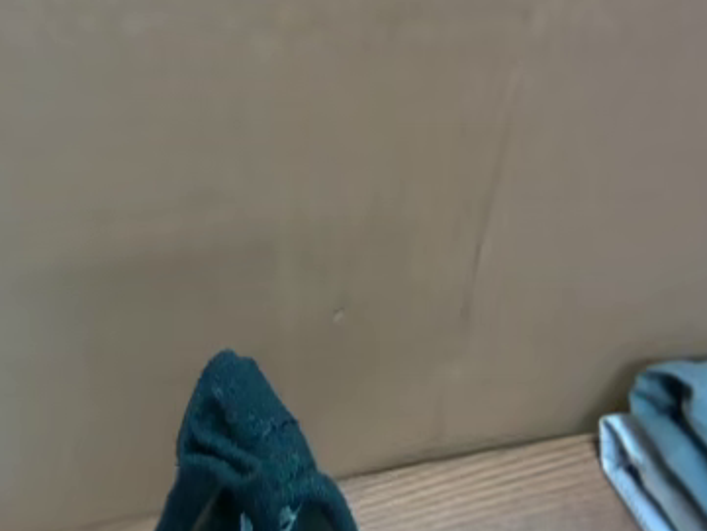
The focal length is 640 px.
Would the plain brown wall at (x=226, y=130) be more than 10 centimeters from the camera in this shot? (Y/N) Y
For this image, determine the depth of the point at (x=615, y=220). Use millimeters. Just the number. 469
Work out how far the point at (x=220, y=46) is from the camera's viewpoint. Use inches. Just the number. 11.2
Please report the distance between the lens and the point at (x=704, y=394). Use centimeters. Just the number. 54.0
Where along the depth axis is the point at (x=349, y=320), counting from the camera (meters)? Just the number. 0.457
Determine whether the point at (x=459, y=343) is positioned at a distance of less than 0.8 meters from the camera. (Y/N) Y
